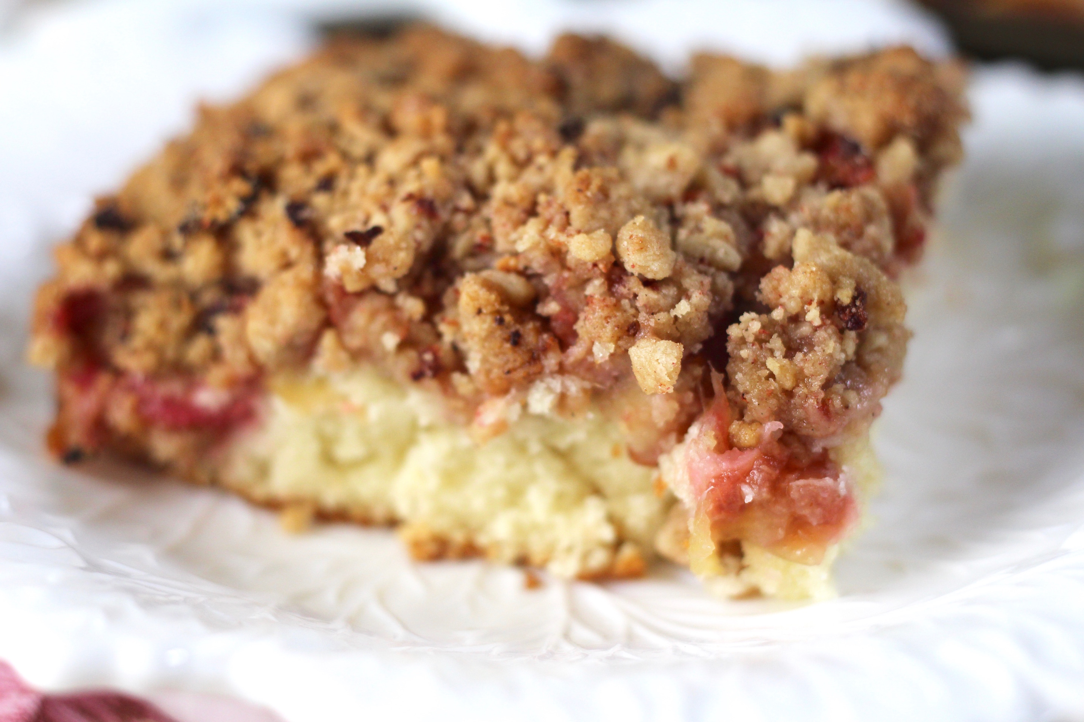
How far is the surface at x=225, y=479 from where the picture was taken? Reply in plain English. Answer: The distance from the camera to the surface at x=225, y=479 is 13.6 cm.
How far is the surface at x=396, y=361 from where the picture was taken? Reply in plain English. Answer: The distance from the camera to the surface at x=396, y=361 is 12.0 cm.
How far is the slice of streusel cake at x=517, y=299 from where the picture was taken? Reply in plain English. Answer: The distance from the camera to the slice of streusel cake at x=517, y=299 is 11.5 cm.
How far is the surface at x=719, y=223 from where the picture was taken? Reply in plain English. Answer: The distance from the camera to the surface at x=719, y=223 is 11.6 cm.
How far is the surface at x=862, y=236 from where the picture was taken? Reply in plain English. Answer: The distance from the camera to the surface at x=862, y=236 is 11.8 cm.
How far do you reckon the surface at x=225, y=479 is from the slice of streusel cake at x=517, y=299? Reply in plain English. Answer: distance from the surface at x=225, y=479 to the slice of streusel cake at x=517, y=299 is roughly 4.2 cm
